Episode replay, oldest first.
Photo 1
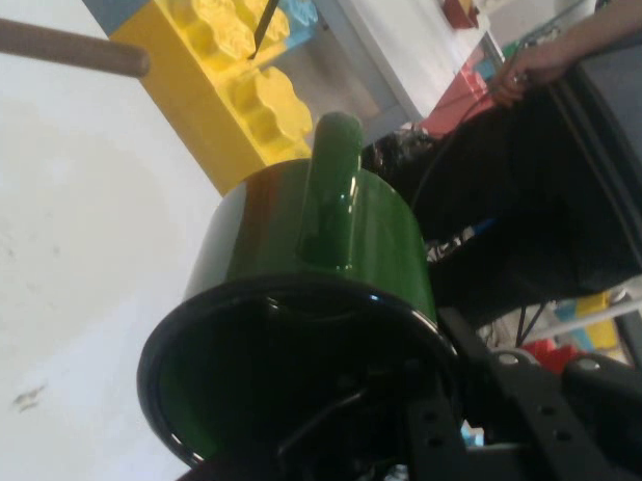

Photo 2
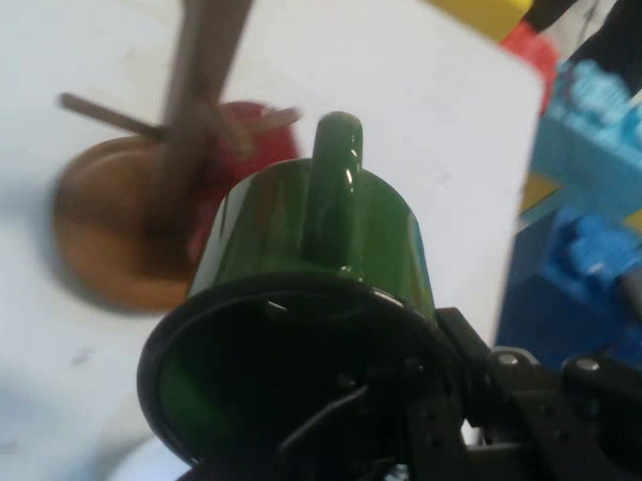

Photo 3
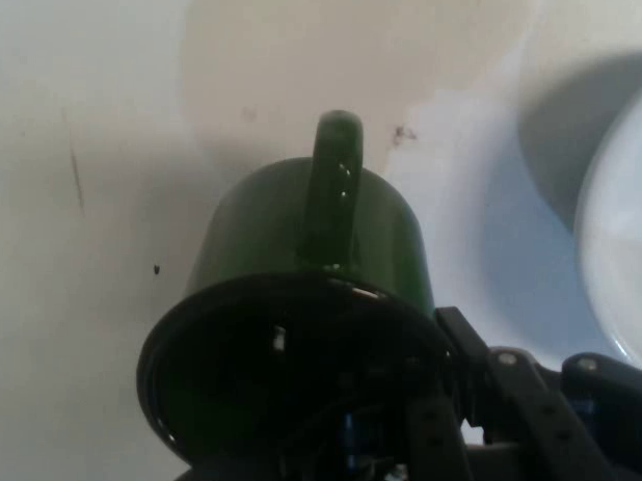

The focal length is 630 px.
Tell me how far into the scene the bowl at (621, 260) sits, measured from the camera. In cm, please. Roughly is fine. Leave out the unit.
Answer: 29
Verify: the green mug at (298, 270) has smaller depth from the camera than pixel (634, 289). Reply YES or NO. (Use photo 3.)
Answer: YES.
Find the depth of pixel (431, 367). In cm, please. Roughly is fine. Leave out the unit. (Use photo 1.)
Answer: 14
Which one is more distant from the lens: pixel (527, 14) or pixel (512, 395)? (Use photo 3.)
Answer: pixel (527, 14)
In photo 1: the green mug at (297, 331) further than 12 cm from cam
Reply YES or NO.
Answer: YES.
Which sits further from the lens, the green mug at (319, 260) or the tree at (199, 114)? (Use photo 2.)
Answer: tree
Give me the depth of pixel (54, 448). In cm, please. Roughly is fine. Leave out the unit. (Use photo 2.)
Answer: 41
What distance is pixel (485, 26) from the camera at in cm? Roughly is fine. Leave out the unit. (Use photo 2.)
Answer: 104
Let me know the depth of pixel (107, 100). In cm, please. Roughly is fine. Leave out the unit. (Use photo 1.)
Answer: 59
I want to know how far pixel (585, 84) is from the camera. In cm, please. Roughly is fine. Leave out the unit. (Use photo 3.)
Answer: 28
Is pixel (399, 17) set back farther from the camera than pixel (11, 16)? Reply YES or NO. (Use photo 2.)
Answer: YES.
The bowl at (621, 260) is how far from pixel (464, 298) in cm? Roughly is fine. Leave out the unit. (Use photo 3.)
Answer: 7
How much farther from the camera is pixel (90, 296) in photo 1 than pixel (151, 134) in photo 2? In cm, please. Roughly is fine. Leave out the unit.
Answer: 14
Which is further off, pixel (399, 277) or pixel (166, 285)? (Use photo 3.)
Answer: pixel (166, 285)
